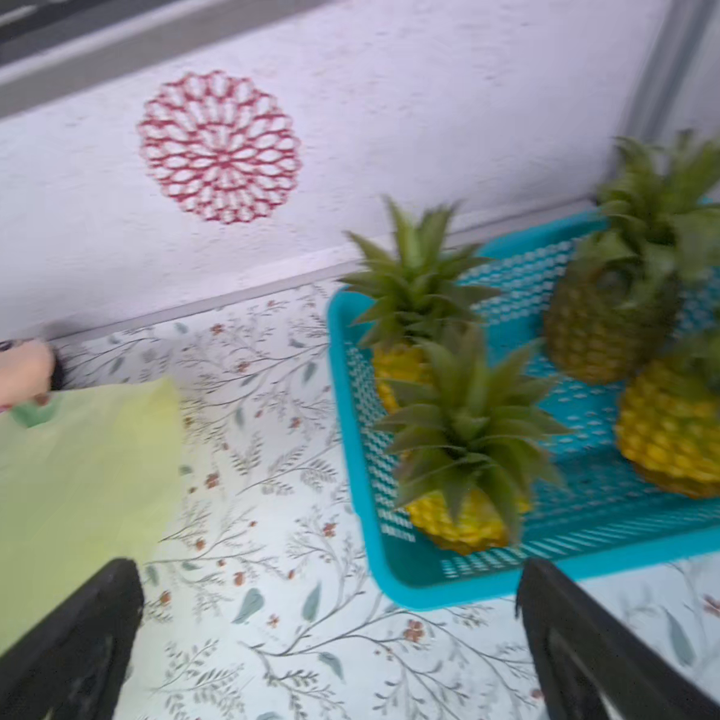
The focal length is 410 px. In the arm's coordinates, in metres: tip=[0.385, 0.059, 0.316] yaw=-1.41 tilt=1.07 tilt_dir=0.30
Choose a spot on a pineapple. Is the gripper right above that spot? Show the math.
Pineapple: pixel (615, 303)
Spot straight below the gripper: (421, 628)
Offset right in the image ≈ 0.174 m
Offset up in the image ≈ 0.191 m
Image right, in the arm's axes = (cos(yaw), sin(yaw)) = (cos(-1.41), sin(-1.41)) = (0.160, -0.987)
Image up, in the arm's axes = (-sin(yaw), cos(yaw)) = (0.987, 0.160)
Move = offset right × image right + offset up × image up = 0.174 × (0.160, -0.987) + 0.191 × (0.987, 0.160) = (0.216, -0.141) m
Goal = tip + move = (0.385, 0.059) + (0.216, -0.141) = (0.601, -0.082) m
Distance to move = √(0.216² + (-0.141)²) = 0.258 m
Lined up (within 0.02 m)? 0.258 ≥ 0.02, so no
